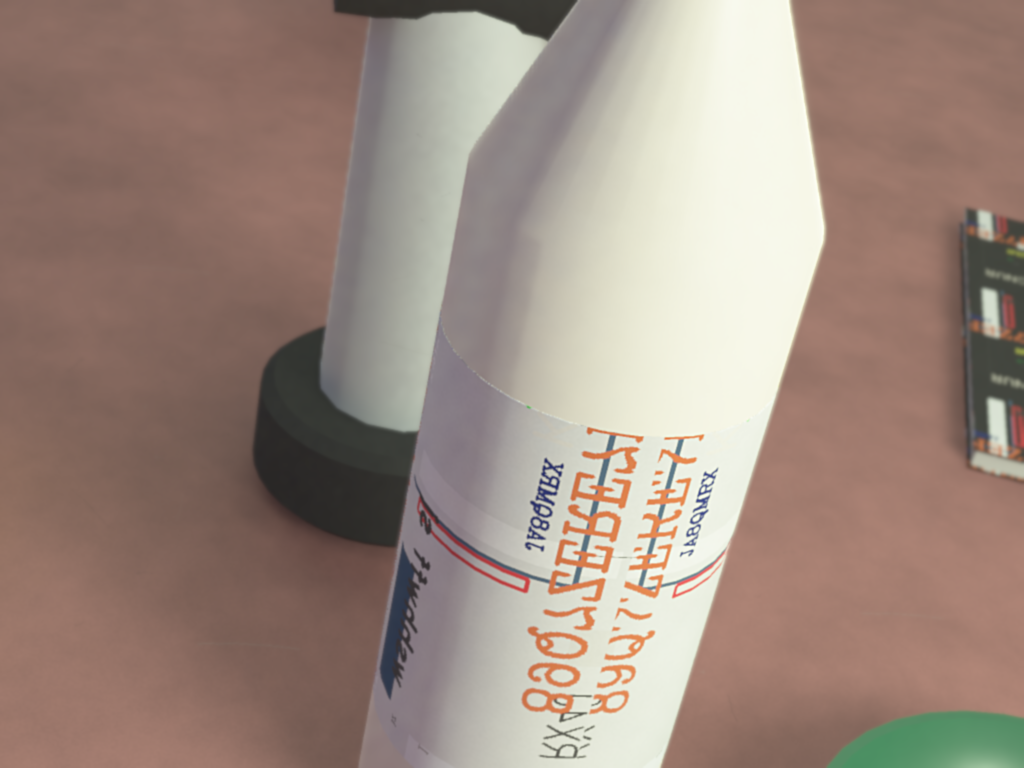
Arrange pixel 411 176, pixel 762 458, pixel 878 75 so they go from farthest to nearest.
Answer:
pixel 878 75, pixel 762 458, pixel 411 176

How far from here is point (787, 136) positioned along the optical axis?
335 mm

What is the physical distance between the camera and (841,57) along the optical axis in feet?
3.283

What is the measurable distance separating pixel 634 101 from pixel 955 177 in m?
0.594

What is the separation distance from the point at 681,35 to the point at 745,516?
299 millimetres

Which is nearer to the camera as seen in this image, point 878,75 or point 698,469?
point 698,469

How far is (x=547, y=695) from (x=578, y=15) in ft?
0.492

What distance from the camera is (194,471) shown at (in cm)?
56.0

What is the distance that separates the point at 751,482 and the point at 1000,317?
7.30 inches

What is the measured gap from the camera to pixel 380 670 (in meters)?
0.422

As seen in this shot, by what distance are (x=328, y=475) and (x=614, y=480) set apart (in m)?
0.193

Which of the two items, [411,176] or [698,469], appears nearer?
[698,469]

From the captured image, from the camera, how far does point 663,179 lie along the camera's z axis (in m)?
0.325

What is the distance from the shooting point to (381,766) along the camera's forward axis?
16.73 inches

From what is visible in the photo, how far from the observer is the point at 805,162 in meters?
0.343

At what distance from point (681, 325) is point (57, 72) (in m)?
0.538

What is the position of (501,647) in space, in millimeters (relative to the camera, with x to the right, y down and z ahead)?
(-2, 58, 381)

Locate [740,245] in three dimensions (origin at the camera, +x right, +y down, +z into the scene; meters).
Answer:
(0.044, -0.027, 0.331)

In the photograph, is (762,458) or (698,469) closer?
(698,469)

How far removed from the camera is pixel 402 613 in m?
0.403

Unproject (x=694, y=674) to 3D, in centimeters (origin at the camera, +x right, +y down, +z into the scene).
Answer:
(5.5, 8.8, 52.0)

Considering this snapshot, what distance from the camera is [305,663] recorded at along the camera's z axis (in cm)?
49.4

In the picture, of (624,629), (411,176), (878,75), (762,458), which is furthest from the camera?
(878,75)
